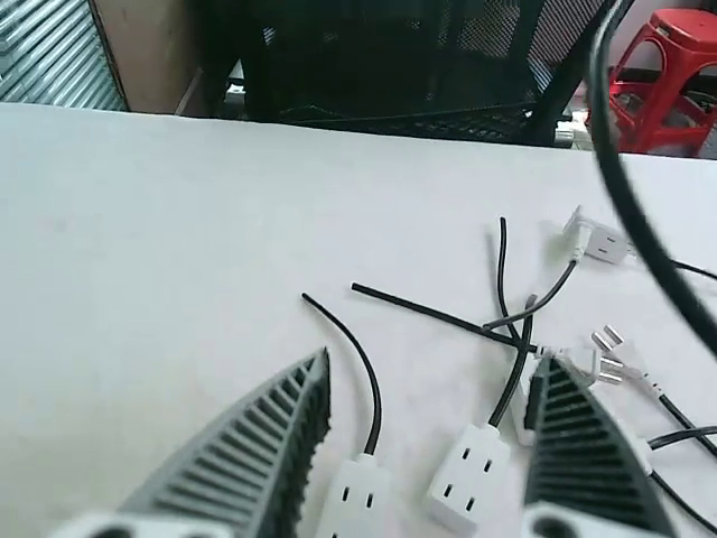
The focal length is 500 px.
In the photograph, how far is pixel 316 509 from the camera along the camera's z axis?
252 millimetres

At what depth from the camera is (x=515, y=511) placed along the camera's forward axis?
0.852 feet

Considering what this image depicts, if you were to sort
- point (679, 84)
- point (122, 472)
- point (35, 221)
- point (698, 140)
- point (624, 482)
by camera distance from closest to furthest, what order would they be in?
1. point (624, 482)
2. point (122, 472)
3. point (35, 221)
4. point (679, 84)
5. point (698, 140)

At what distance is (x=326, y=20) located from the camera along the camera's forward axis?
62.7 centimetres

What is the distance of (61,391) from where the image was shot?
285mm

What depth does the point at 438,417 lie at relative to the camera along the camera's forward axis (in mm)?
291

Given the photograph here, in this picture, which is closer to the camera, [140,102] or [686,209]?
[686,209]

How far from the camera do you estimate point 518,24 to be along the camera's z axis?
2.103 feet

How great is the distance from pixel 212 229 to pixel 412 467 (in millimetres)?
226

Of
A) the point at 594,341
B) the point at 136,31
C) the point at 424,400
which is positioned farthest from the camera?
the point at 136,31

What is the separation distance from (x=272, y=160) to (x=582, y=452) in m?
0.397

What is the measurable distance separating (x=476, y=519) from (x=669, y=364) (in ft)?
0.589

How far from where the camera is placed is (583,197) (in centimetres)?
44.1

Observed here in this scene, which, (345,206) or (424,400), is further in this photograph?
(345,206)

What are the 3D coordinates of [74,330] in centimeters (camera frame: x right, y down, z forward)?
(-17.6, 3.6, 31.4)

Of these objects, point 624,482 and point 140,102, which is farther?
point 140,102

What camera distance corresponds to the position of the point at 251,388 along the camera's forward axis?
29.5cm

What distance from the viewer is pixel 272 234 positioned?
0.384 metres

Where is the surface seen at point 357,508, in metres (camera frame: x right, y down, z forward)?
(-0.001, 0.110, 0.235)

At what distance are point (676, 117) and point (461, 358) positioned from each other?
1.785m

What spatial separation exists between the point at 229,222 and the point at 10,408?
184mm

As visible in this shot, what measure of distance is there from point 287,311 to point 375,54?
0.456m

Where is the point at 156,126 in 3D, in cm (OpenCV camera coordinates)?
(-18.9, -13.5, 47.3)
